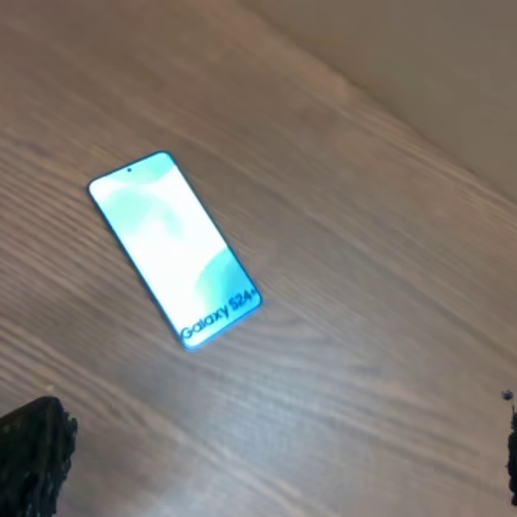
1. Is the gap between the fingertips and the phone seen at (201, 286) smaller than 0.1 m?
no
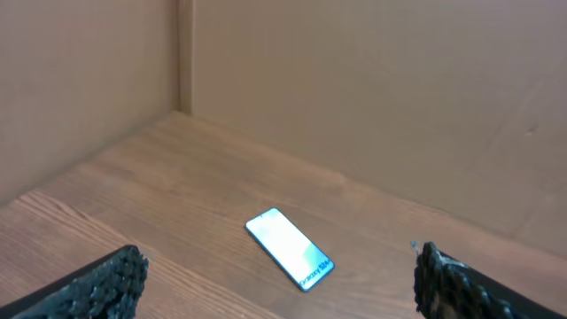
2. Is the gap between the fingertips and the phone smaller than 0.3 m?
no
